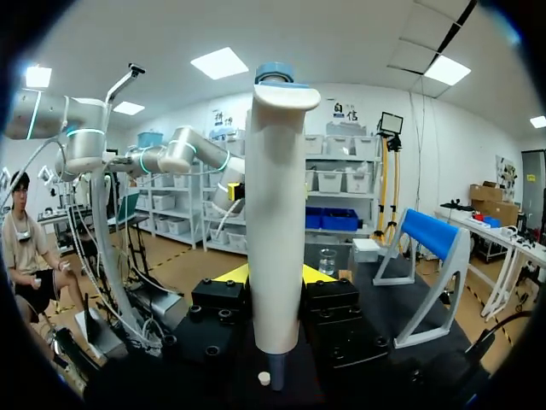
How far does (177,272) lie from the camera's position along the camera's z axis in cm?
181.5

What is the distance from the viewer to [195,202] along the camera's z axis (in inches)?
111.91

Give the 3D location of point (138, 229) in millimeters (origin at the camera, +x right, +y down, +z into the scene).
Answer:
(-1313, 284, 1328)

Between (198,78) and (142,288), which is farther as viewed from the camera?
(198,78)

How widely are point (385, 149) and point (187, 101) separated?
3456 mm

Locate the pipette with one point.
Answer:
[275, 206]

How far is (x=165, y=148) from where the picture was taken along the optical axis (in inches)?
24.19

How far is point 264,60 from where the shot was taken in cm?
181.4

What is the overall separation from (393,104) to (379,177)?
124.7 cm

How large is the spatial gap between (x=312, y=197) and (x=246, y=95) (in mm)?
2017

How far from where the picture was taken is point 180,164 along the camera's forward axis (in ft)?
1.945

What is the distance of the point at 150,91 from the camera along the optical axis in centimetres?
214.2

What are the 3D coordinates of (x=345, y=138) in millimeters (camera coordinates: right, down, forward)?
(791, -693, 1874)

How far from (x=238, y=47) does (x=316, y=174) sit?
71.20 inches

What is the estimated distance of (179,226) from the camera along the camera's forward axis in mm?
2806

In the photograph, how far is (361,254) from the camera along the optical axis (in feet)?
2.215

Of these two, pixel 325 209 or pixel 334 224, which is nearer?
pixel 334 224

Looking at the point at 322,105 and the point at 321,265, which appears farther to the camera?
the point at 322,105
